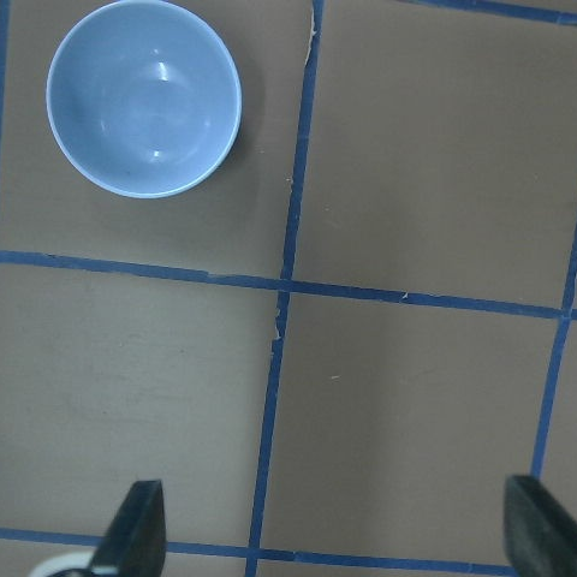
The remaining forward travel before the fingers are even with the blue bowl at 143,87 is twenty-nine centimetres.
Horizontally, the blue bowl at 143,87 is offset from the gripper to the left.
In the gripper frame, the vertical correction needed to align with the blue bowl at 143,87 is eighteen centimetres up.
